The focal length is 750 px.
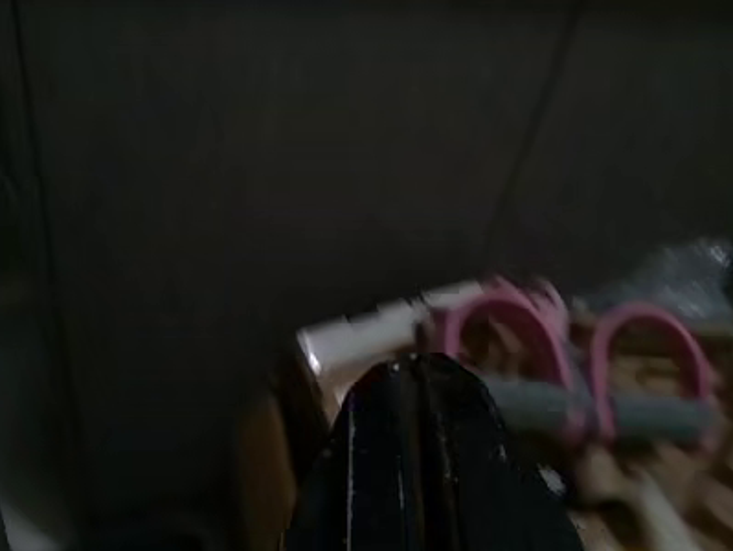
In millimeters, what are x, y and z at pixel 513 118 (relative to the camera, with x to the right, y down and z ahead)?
(126, -135, 631)

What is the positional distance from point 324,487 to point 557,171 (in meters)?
0.657

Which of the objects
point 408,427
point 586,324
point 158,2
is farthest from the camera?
point 586,324

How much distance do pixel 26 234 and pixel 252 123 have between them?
0.191m

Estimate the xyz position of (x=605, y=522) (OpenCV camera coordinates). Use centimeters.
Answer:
(18.1, 18.8, 56.4)

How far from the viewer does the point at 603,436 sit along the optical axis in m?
0.559

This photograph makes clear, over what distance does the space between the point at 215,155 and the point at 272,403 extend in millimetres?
270

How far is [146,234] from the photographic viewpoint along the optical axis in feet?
1.888

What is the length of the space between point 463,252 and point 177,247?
0.283 meters

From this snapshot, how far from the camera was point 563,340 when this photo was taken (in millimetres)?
605

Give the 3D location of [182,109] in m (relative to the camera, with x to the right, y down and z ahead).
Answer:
(-0.131, -0.118, 0.512)

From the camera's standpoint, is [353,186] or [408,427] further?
[353,186]

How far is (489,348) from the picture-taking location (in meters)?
0.620

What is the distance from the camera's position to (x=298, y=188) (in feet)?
1.955

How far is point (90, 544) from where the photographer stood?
869mm

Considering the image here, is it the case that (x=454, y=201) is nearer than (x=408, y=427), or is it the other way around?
(x=408, y=427)

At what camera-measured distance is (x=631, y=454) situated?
592 mm

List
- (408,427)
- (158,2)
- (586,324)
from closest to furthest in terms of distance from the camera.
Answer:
(408,427) < (158,2) < (586,324)

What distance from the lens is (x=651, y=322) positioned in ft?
1.995

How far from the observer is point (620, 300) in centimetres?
83.7

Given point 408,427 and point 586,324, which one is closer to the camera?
point 408,427

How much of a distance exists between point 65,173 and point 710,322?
2.276ft

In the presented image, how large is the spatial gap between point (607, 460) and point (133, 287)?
0.407 metres
